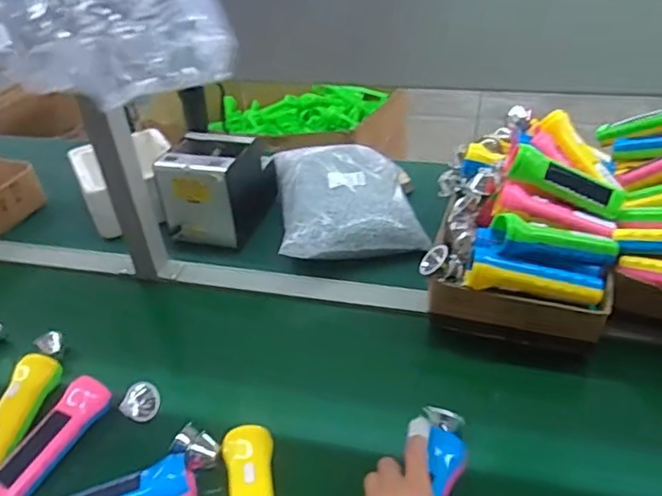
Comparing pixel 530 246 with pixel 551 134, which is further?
pixel 551 134

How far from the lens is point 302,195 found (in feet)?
2.966

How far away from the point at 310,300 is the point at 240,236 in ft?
0.501

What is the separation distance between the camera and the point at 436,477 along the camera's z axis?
0.547m

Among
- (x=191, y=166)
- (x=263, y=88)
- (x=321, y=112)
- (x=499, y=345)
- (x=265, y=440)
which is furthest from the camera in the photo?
(x=263, y=88)

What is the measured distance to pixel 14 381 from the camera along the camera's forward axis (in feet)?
2.234

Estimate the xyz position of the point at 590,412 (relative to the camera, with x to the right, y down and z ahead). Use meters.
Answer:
(0.366, 0.232, 0.805)

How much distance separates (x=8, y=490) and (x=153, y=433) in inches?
6.10

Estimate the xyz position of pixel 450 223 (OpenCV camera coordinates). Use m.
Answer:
(0.169, -0.035, 0.808)

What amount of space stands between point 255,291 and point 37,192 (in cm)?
48.6

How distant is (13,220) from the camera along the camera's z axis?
102.1cm

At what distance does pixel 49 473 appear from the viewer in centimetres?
61.8

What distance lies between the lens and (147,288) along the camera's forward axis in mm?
918

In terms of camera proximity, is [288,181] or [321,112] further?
[321,112]

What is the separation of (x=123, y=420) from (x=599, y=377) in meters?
0.625

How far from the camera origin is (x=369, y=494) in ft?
1.709

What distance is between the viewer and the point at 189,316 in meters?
0.948

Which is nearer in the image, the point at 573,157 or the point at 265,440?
the point at 265,440

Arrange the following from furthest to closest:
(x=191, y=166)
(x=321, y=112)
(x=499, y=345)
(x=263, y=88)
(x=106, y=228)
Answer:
(x=263, y=88), (x=321, y=112), (x=106, y=228), (x=191, y=166), (x=499, y=345)

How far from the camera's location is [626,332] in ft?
2.451

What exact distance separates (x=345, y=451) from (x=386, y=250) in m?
0.353

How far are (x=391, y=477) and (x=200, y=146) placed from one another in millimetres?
621

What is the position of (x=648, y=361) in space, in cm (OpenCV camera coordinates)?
(43.4, 15.5, 78.1)
